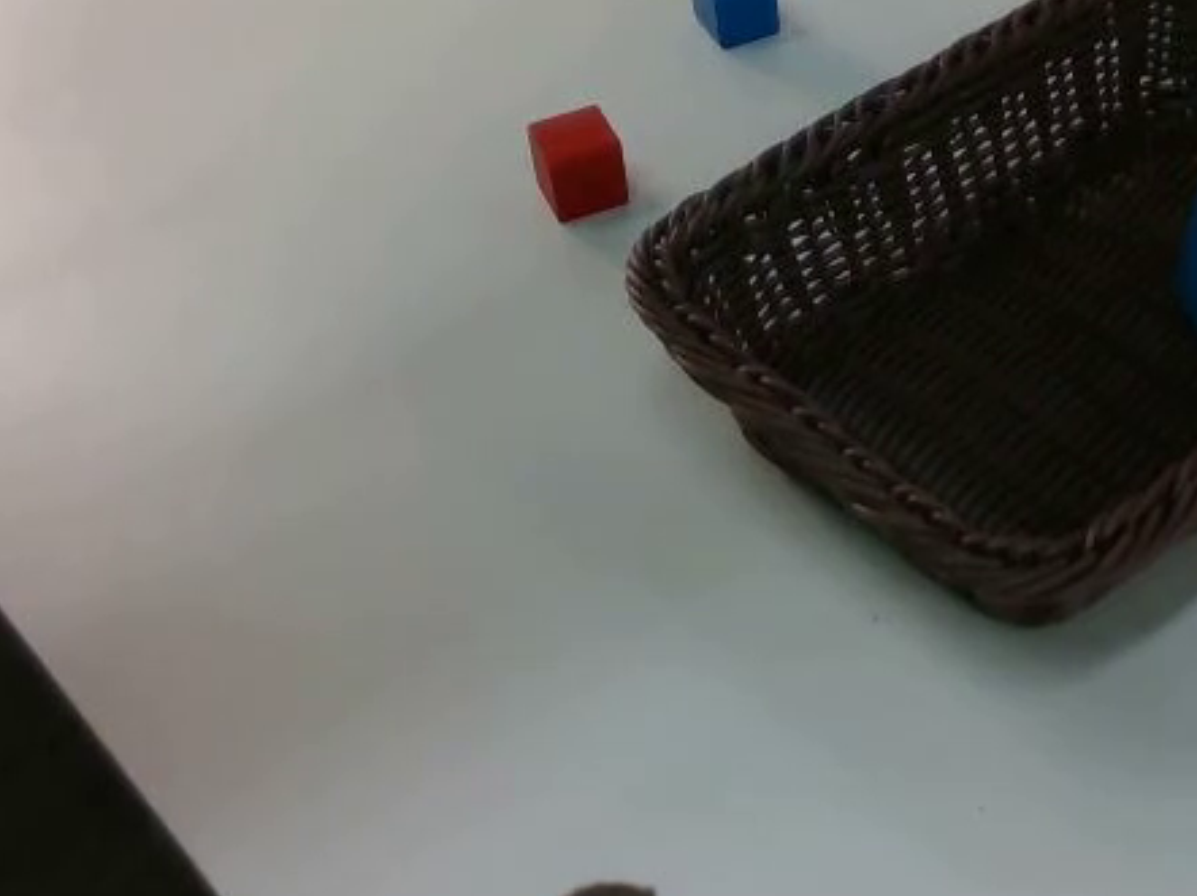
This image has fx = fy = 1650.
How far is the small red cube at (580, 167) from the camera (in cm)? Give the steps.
Real span ~ 3.7 cm
Opposite edges: (565, 115), (593, 212)
Apparent span = sqrt((593 - 565)**2 + (212 - 115)**2) = 101 px
Distance = focal length * real span / apparent span = 1650 * 3.7 / 101 = 60.4 cm
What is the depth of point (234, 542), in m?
0.532
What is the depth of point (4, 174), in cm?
67.6
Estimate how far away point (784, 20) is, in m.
0.722
